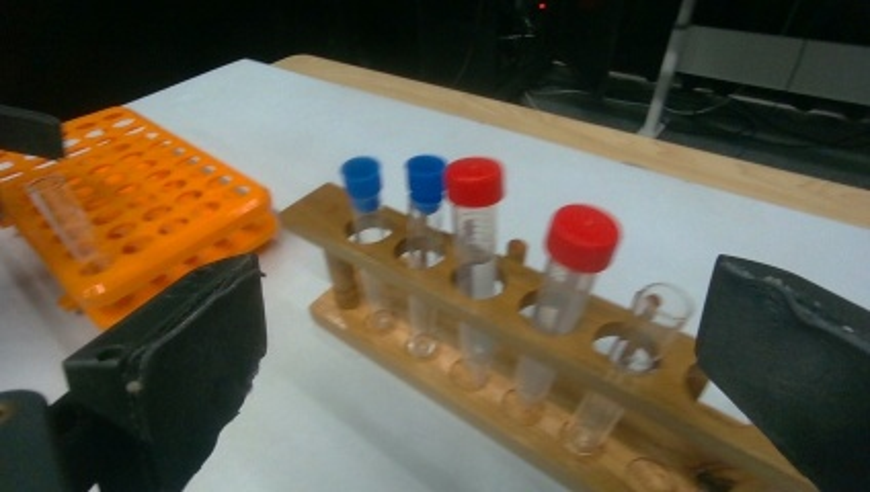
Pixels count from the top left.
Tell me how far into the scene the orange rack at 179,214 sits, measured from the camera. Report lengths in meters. roughly 0.285 meters
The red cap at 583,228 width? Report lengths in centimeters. roughly 1.9 centimeters
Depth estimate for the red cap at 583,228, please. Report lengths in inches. roughly 5.1 inches
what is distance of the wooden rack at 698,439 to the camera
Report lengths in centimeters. roughly 13.6 centimeters
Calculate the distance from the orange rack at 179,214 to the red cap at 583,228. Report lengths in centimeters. roughly 25.9 centimeters
